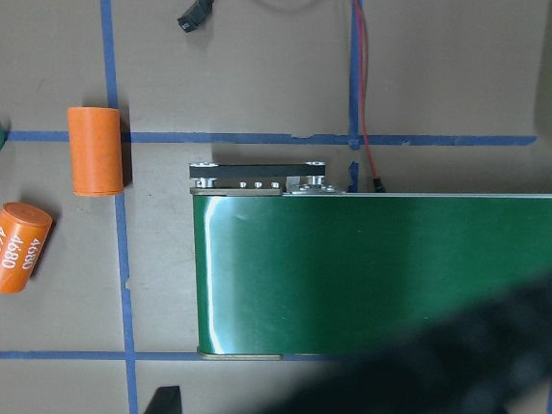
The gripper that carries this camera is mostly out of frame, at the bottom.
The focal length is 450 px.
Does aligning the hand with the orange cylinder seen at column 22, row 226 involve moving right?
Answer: No.
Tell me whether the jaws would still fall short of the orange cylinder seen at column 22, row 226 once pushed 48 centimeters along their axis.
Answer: No.
